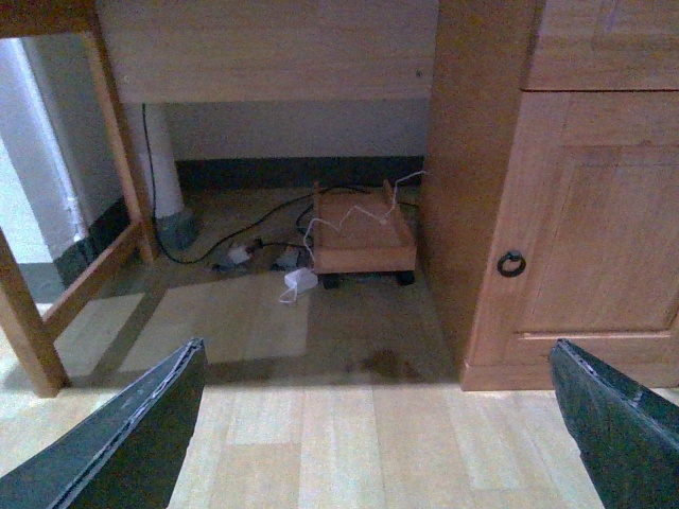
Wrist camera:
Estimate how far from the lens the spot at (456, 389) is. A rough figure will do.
785 mm
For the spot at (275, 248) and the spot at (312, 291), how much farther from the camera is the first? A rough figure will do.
177 mm
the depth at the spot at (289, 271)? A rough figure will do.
1128 mm
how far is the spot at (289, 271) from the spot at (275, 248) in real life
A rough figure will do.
129 mm
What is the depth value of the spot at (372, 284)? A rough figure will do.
1069 mm
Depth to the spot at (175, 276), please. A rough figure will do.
1111 mm
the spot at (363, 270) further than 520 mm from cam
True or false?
True
